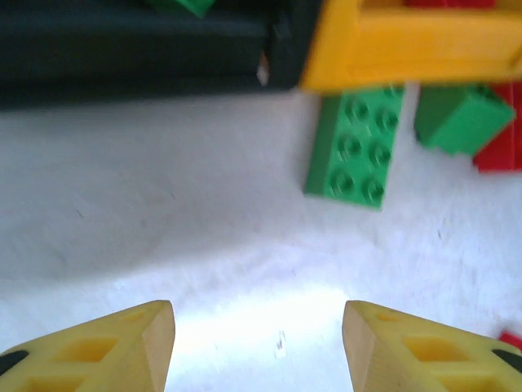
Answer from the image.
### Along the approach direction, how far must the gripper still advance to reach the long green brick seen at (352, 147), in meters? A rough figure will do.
About 0.07 m

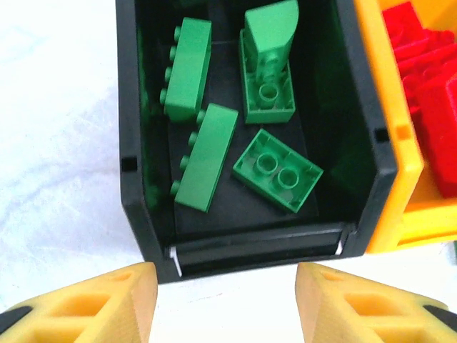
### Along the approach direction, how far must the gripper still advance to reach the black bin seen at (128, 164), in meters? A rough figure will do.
About 0.04 m

